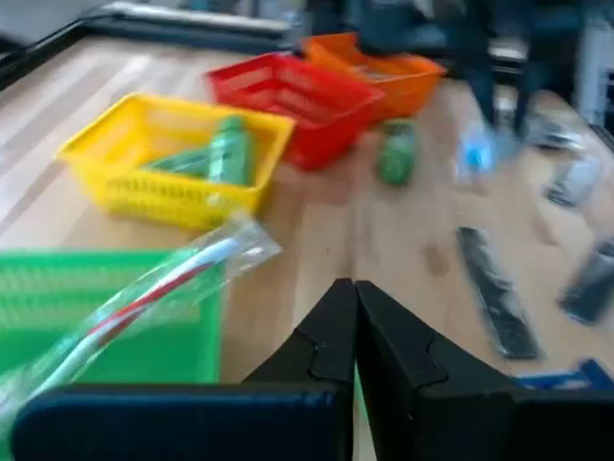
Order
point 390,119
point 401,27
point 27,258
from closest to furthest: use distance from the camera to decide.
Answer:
point 27,258 → point 401,27 → point 390,119

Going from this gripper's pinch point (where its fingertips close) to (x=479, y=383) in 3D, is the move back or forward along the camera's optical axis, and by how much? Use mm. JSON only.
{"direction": "back", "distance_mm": 52}

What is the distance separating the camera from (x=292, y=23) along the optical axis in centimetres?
67.2

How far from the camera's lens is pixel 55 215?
33.0 cm

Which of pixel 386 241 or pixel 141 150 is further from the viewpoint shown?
pixel 141 150

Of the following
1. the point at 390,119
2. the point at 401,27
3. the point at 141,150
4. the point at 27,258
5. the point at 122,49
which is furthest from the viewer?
the point at 122,49

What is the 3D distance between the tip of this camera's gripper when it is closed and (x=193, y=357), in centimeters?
16.5

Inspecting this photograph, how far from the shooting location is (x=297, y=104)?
0.493 meters

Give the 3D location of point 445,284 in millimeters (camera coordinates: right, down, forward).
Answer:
(104, 41, 308)

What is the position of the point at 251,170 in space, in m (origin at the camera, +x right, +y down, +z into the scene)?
(-0.046, -0.050, 0.349)

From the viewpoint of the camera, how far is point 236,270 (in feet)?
0.730

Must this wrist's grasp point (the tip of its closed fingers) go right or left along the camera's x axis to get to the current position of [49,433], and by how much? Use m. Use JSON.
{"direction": "left", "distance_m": 0.034}

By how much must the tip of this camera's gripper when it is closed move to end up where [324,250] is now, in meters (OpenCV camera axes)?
(0.001, -0.005, 0.216)

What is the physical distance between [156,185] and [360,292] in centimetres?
23.9

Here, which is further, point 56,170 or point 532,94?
point 56,170

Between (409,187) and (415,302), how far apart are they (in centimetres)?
14.4

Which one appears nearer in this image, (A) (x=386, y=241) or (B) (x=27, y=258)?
(B) (x=27, y=258)

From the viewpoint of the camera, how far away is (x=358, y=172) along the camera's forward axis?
412mm

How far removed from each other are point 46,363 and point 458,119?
19.76 inches

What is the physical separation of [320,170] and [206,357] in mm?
253

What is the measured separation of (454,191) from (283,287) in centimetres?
20.9

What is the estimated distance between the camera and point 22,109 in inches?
17.72

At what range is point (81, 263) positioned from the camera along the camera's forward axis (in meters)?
0.224

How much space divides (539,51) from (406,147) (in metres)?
0.177

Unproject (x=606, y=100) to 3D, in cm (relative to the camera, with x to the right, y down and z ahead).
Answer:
(46.7, -20.2, 63.1)

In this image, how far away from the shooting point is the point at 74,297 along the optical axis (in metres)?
0.234

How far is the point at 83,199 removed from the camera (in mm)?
347
